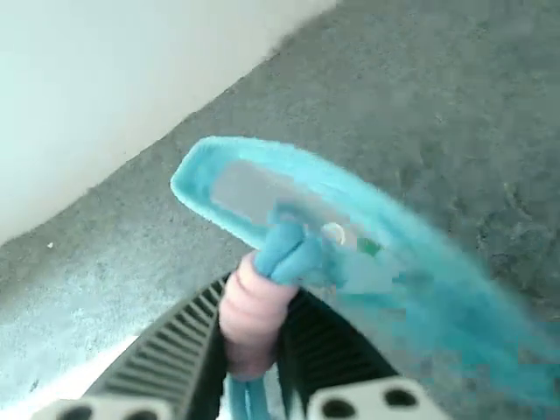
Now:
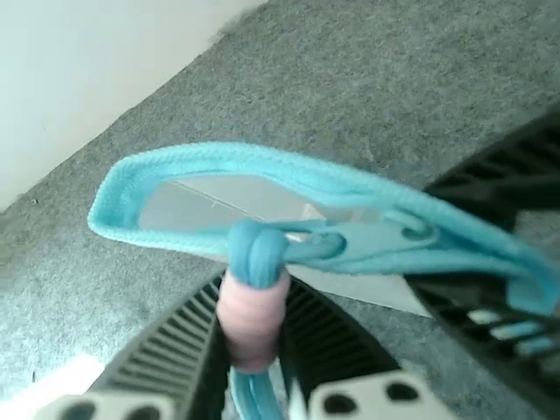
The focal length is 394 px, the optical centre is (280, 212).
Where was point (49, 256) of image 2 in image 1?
[113, 244]
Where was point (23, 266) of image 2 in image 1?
[88, 252]
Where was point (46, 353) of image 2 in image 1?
[102, 331]
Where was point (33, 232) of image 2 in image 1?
[99, 222]
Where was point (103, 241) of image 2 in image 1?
[162, 232]
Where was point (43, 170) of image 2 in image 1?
[111, 167]
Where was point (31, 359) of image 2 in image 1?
[88, 336]
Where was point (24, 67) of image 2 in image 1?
[103, 73]
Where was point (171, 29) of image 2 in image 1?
[233, 40]
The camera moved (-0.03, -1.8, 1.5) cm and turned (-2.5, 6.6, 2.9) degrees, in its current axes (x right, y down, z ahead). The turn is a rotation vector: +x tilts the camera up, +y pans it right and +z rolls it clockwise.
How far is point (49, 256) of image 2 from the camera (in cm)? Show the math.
Same point in image 1: (113, 244)
Lens distortion: small
With the camera's turn undone = (113, 244) rotated by (2.5, -6.6, -2.9) degrees = (59, 238)
Parallax in y = 238 - 256 = -18 px
Pixels from centre = 238 - 212 = 26 px
Depth = (focal length × move down - pixels from centre × move ahead) / parallax = (394 × (-1.8) - 26 × 1.5) / (-18) = (-709.2 - 39) / (-18) = -748.2 / (-18) = 41.6 cm
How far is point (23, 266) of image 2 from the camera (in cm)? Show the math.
Same point in image 1: (88, 252)
Lens distortion: small
With the camera's turn undone = (88, 252) rotated by (2.5, -6.6, -2.9) degrees = (31, 248)
Parallax in y = 248 - 266 = -18 px
Pixels from centre = 248 - 212 = 36 px
Depth = (focal length × move down - pixels from centre × move ahead) / parallax = (394 × (-1.8) - 36 × 1.5) / (-18) = (-709.2 - 54) / (-18) = -763.2 / (-18) = 42.4 cm
